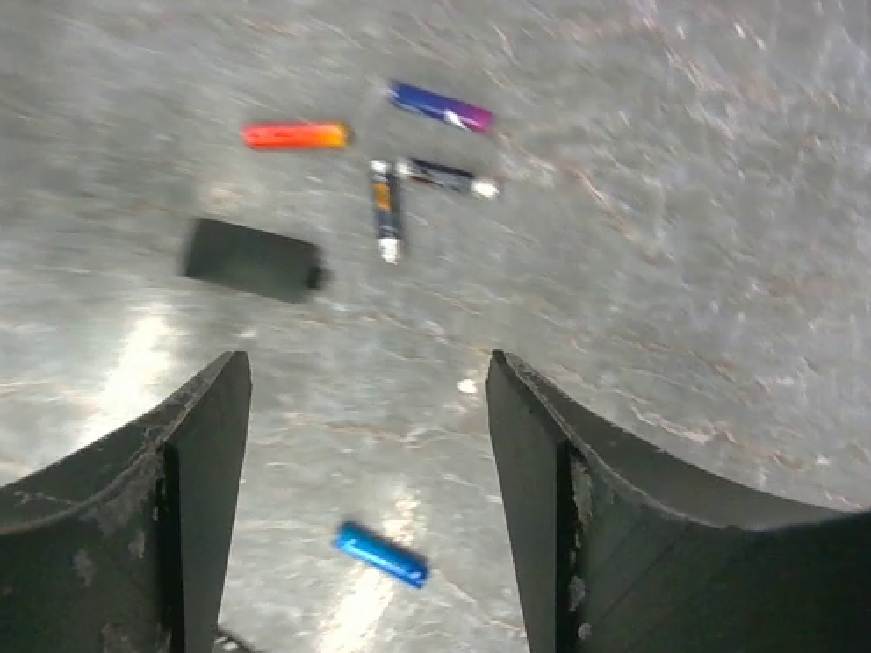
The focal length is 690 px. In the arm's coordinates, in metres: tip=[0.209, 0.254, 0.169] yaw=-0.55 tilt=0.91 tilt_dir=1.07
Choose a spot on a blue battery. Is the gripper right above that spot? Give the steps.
Blue battery: at (353, 541)
Where the gripper would land: (390, 339)
Error right in the picture: about -0.016 m
Error up in the picture: about -0.087 m
Picture right, in the arm's axes = (cos(yaw), sin(yaw)) = (cos(-0.55), sin(-0.55)) = (0.853, -0.523)
Picture up, in the arm's axes = (-sin(yaw), cos(yaw)) = (0.523, 0.853)
Move = error right * picture right + error up * picture up = -0.016 * (0.853, -0.523) + (-0.087) * (0.523, 0.853) = (-0.059, -0.066) m
New position = tip + move = (0.209, 0.254) + (-0.059, -0.066) = (0.150, 0.188) m
Distance to move = sqrt((-0.059)^2 + (-0.066)^2) = 0.089 m
Lined up (within 0.02 m)? 0.089 >= 0.02, so no
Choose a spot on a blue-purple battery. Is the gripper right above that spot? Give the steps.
Blue-purple battery: at (408, 97)
Where the gripper would land: (390, 339)
Error right in the picture: about 0.010 m
Error up in the picture: about 0.102 m
Picture right, in the arm's axes = (cos(yaw), sin(yaw)) = (cos(-0.55), sin(-0.55)) = (0.853, -0.523)
Picture up, in the arm's axes = (-sin(yaw), cos(yaw)) = (0.523, 0.853)
Move = error right * picture right + error up * picture up = 0.010 * (0.853, -0.523) + 0.102 * (0.523, 0.853) = (0.062, 0.082) m
New position = tip + move = (0.209, 0.254) + (0.062, 0.082) = (0.271, 0.336) m
Distance to move = sqrt(0.062^2 + 0.082^2) = 0.103 m
Lined up (within 0.02 m)? 0.103 >= 0.02, so no
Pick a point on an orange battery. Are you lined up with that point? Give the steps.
Orange battery: at (264, 136)
Where the gripper would land: (390, 339)
Error right in the picture: about -0.051 m
Error up in the picture: about 0.087 m
Picture right, in the arm's axes = (cos(yaw), sin(yaw)) = (cos(-0.55), sin(-0.55)) = (0.853, -0.523)
Picture up, in the arm's axes = (-sin(yaw), cos(yaw)) = (0.523, 0.853)
Move = error right * picture right + error up * picture up = -0.051 * (0.853, -0.523) + 0.087 * (0.523, 0.853) = (0.002, 0.101) m
New position = tip + move = (0.209, 0.254) + (0.002, 0.101) = (0.211, 0.355) m
Distance to move = sqrt(0.002^2 + 0.101^2) = 0.101 m
Lined up (within 0.02 m)? 0.101 >= 0.02, so no
